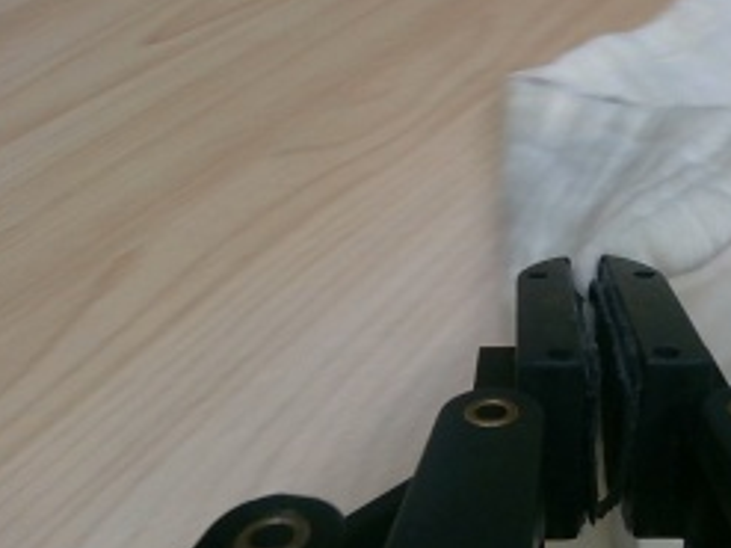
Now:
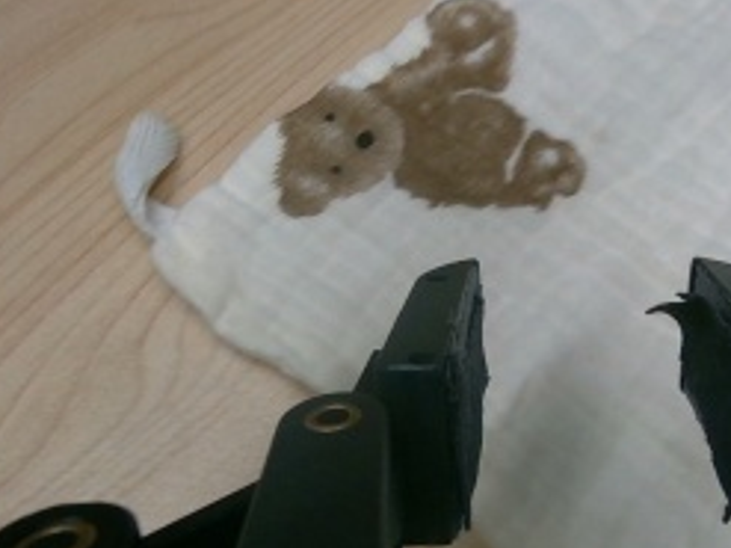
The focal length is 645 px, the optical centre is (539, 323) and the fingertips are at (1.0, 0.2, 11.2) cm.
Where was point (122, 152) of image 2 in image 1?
[253, 289]
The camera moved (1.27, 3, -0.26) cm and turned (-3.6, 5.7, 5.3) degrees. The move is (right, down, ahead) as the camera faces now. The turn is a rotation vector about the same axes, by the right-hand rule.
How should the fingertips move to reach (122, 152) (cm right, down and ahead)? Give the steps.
In image 1: (253, 289)
Lens distortion: small
With the camera's turn undone = (253, 289) rotated by (3.6, -5.7, -5.3) degrees = (167, 277)
Parallax in y = 277 − 152 = 125 px
Pixels from centre = 277 − 323 = -46 px
Depth = (focal length × move down − pixels from centre × move ahead) ÷ parallax = (645 × 3 − (-46) × (-0.26)) ÷ 125 = (1935 − 11.96) ÷ 125 = 1923.04 ÷ 125 = 15.4 cm
Right of the camera = (x − centre x) × depth ÷ focal length = (122 − 539) × 15.4 ÷ 645 = -10.0 cm
Down from the camera = (y − centre y) × depth ÷ focal length = (152 − 323) × 15.4 ÷ 645 = -4.1 cm
From the fingertips = (right, down, depth) − fingertips = (-10.0, -4.1, 15.4) − (1.0, 0.2, 11.2) = (-11.0, -4.3, 4.2) cm
Between the fingers? no
